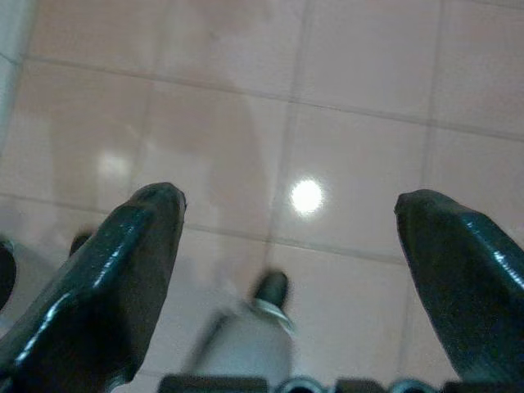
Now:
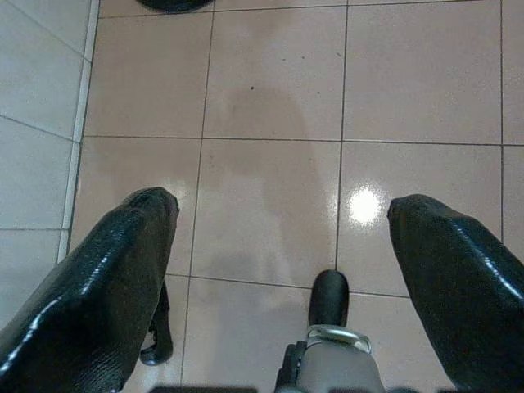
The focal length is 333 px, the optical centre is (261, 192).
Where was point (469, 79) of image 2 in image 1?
[411, 61]
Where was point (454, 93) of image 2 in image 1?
[398, 72]
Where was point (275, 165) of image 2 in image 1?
[226, 117]
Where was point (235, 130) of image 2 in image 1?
[190, 78]
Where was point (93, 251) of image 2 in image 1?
on the gripper
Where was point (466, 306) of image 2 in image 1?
on the gripper
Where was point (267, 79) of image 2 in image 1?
[227, 32]
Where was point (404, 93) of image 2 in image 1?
[355, 65]
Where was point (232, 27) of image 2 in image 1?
out of view
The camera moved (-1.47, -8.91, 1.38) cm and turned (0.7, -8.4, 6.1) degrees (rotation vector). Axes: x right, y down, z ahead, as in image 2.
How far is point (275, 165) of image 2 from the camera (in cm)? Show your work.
In image 1: (226, 117)
Lens distortion: small
Without the rotation = (226, 117) rotated by (-0.7, 8.4, -6.1) degrees = (267, 123)
Shift in y = 123 - 165 = -42 px
Pixels from centre = 123 - 192 = -69 px
Depth = (focal length * move down - pixels from centre * move ahead) / shift = (333 * (-8.91) - (-69) * 1.38) / (-42) = (-2967.03 - (-95.22)) / (-42) = -2871.81 / (-42) = 68.4 cm
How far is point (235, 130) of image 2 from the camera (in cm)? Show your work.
In image 1: (190, 78)
Lens distortion: small
Without the rotation = (190, 78) rotated by (-0.7, 8.4, -6.1) degrees = (229, 90)
Shift in y = 90 - 130 = -40 px
Pixels from centre = 90 - 192 = -102 px
Depth = (focal length * move down - pixels from centre * move ahead) / shift = (333 * (-8.91) - (-102) * 1.38) / (-40) = (-2967.03 - (-140.76)) / (-40) = -2826.27 / (-40) = 70.7 cm
